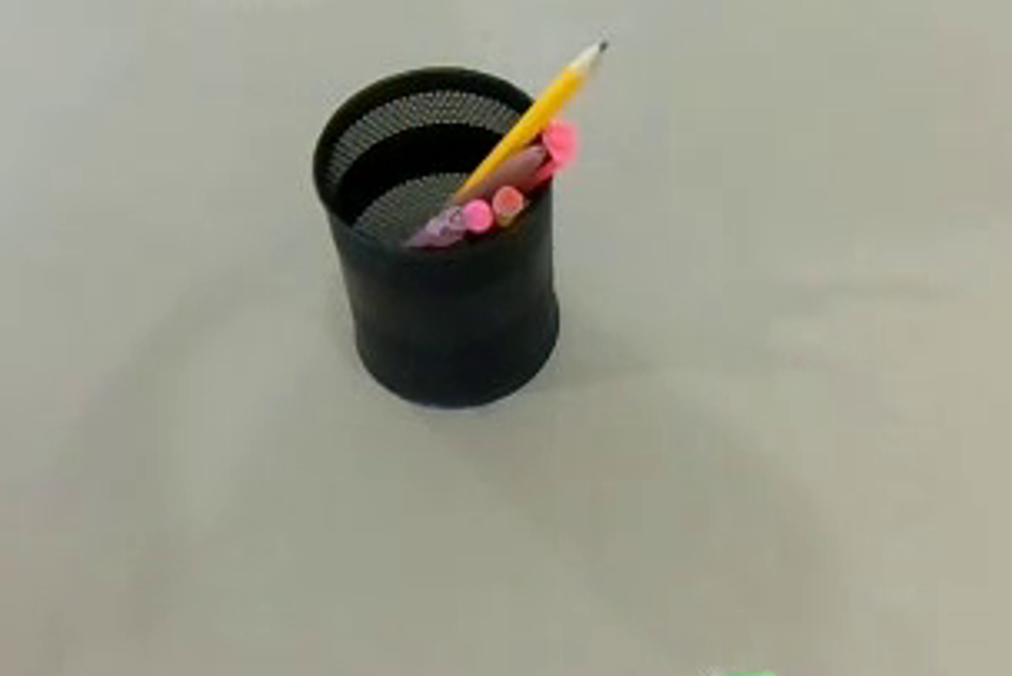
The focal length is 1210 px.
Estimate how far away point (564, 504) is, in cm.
43.5
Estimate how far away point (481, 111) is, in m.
0.419
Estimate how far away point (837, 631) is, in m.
0.394
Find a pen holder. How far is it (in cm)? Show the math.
Location: (457, 324)
Edge pixels: (405, 73), (486, 400)
Span in the image = sqrt((486 - 405)^2 + (400 - 73)^2) = 337 px
Real span ≈ 12.5 cm
Depth = focal length * real span / span in the image = 1210 * 12.5 / 337 = 44.9 cm
